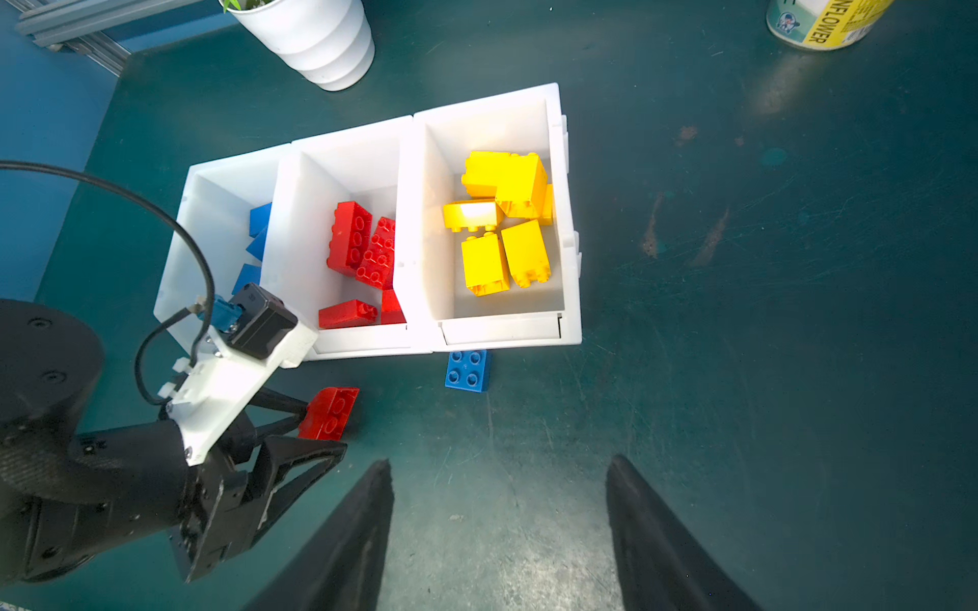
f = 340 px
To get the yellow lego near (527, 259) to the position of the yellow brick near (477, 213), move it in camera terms 1.7 in left, 1.6 in up and 0.8 in forward.
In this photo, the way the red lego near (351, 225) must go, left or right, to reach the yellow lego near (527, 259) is right.
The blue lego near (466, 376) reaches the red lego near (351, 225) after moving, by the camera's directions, 4.5 in left, 4.9 in up and 2.0 in forward.
